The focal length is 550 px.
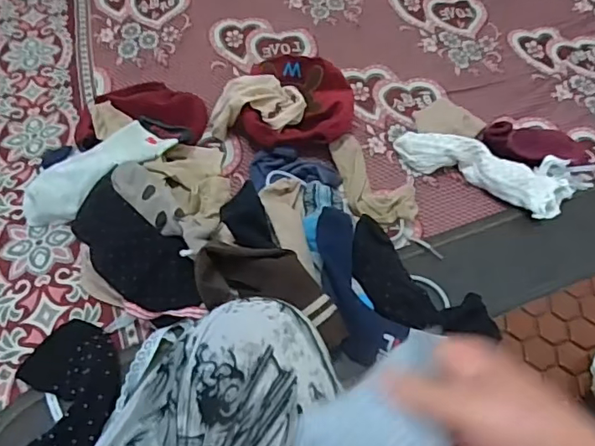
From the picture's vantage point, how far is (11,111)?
2.460ft

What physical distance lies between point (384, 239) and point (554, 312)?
0.643ft

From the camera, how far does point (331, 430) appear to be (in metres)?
0.333

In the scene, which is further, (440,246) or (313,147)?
(313,147)

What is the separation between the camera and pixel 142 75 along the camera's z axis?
805mm

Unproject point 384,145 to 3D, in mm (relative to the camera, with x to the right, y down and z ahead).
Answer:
(116, -104, 731)

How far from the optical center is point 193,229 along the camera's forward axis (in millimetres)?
542

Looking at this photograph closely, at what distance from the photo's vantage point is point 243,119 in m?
0.683

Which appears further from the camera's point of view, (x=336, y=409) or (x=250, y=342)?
(x=250, y=342)

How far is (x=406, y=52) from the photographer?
867 millimetres

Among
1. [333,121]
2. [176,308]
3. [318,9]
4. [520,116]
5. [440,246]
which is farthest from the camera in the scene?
[318,9]

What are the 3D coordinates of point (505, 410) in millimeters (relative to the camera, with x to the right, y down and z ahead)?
(118, 106, 310)

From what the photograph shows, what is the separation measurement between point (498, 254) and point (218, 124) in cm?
37.8

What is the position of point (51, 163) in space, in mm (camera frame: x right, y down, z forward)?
(-294, -71, 651)

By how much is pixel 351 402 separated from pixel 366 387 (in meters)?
0.014

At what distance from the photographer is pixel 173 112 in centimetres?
70.8

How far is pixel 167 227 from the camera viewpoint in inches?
21.77

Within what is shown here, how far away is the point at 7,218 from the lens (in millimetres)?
627

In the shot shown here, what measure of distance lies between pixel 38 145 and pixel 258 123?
29.2cm

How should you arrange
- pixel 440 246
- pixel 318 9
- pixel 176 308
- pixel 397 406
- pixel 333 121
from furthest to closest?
1. pixel 318 9
2. pixel 333 121
3. pixel 440 246
4. pixel 176 308
5. pixel 397 406

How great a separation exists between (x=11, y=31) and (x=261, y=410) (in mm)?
768

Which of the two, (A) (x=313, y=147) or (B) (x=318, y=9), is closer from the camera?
(A) (x=313, y=147)

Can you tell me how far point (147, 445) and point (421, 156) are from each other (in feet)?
1.559
